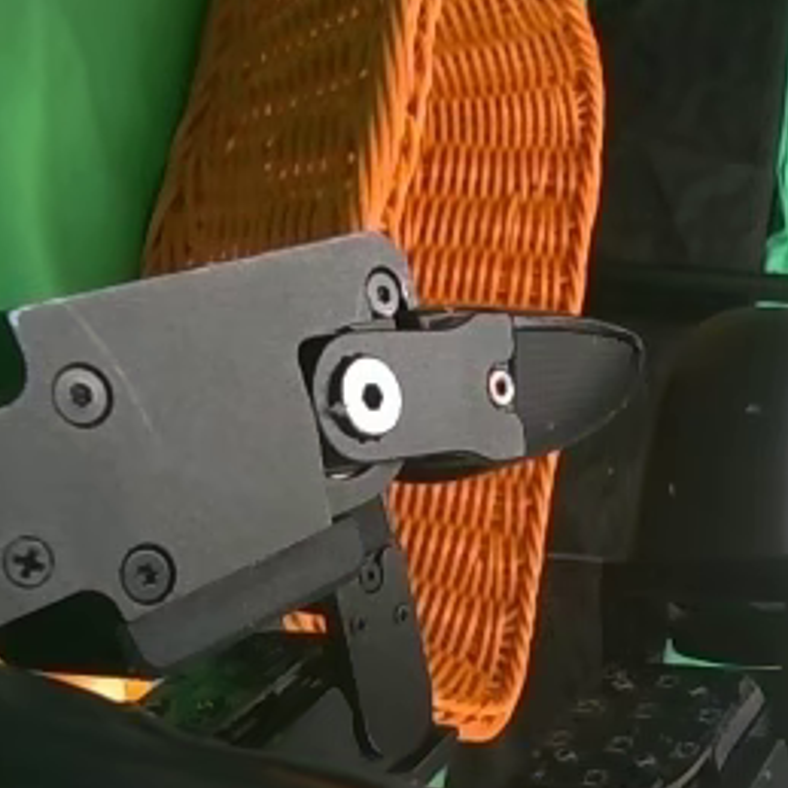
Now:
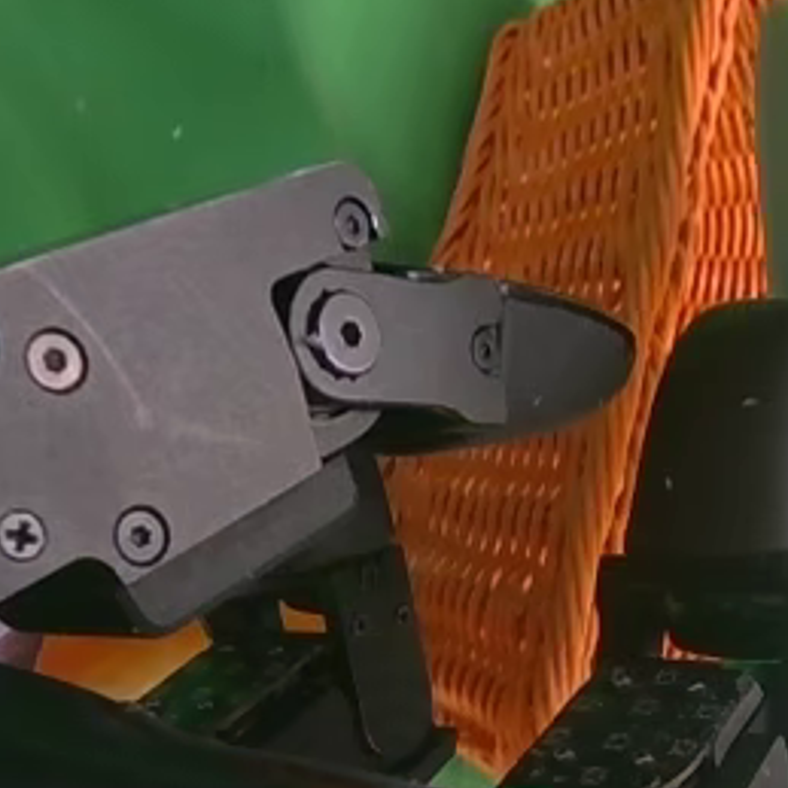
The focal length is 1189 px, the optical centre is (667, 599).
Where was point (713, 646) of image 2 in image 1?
moved
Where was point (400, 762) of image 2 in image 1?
on the gripper
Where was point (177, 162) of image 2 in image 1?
out of view
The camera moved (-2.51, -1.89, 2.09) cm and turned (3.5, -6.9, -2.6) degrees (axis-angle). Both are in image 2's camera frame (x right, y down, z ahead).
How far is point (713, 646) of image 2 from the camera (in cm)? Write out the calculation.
Match in image 1: it moved, so can't triangulate
Depth by eye ≈ 16.4 cm
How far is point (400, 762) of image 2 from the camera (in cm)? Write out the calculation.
Match in image 1: it moves with the camera, so can't triangulate
Depth by eye ≈ 17.2 cm
